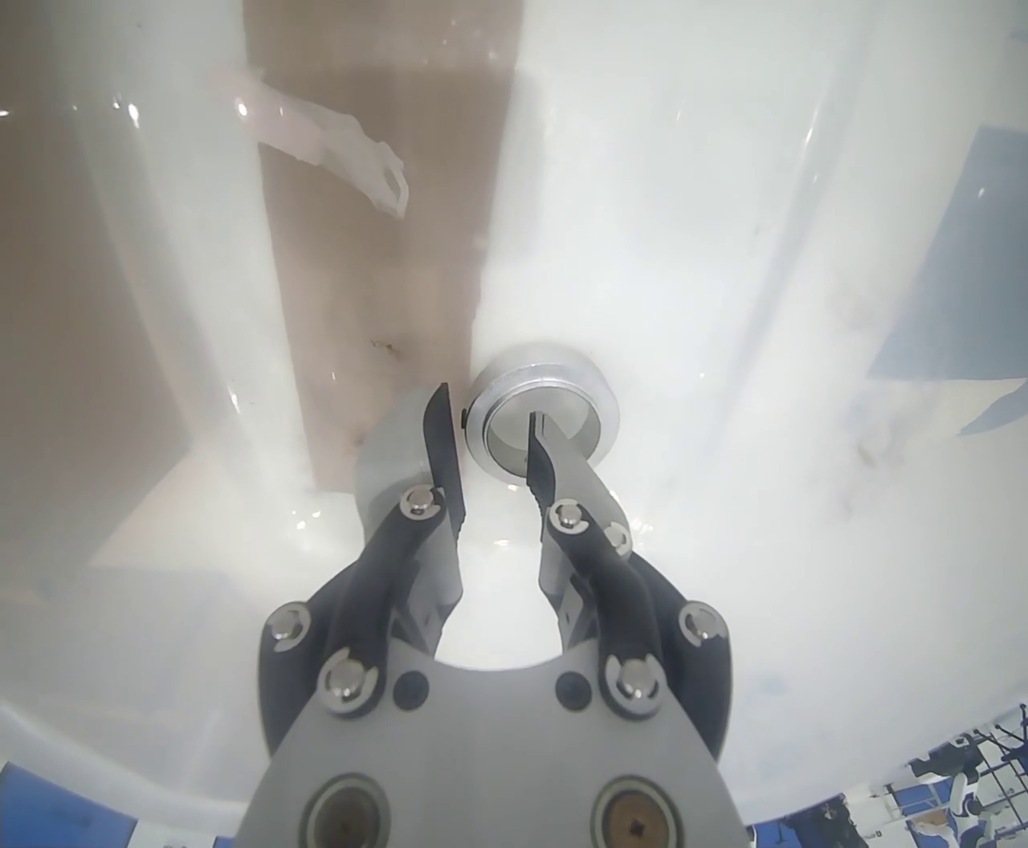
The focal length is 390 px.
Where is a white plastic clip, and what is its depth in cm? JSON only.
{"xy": [337, 154], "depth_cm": 9.5}
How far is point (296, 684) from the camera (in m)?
0.064
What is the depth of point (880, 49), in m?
0.078
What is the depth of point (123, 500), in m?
0.117
